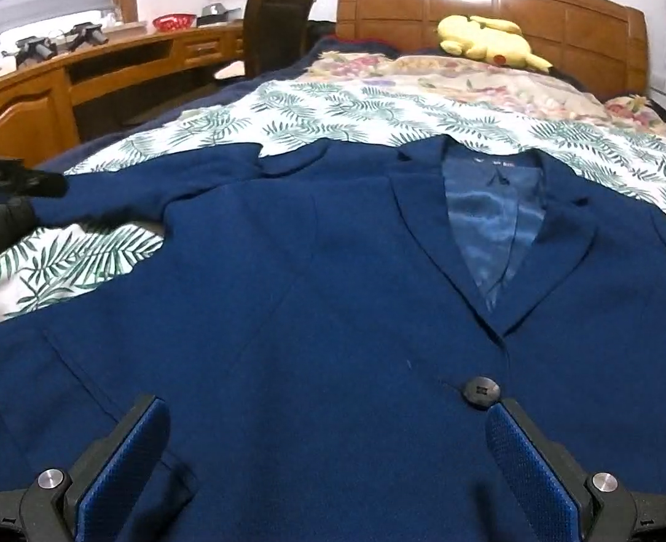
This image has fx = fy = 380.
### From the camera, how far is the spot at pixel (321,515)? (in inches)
Close to 4.2 inches.

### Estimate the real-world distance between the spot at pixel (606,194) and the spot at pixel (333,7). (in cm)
They're about 178.2 centimetres apart.

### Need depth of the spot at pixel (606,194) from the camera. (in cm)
That's 33.8 centimetres.

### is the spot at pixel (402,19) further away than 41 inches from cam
yes

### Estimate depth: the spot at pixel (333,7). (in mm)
Looks like 1580 millimetres.

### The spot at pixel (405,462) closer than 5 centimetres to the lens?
no

